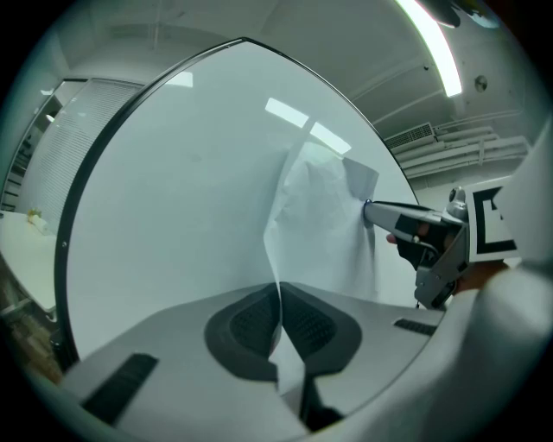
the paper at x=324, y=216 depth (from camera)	14.2cm.
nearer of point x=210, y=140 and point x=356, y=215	Point x=210, y=140.
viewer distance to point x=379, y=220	14.1cm.
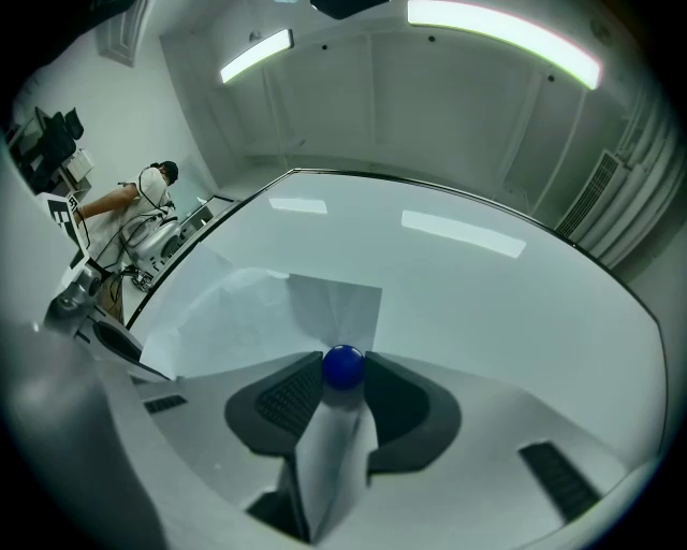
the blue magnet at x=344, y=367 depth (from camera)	10.0cm.
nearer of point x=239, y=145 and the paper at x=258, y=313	The paper at x=258, y=313.
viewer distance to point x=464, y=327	10.6cm.
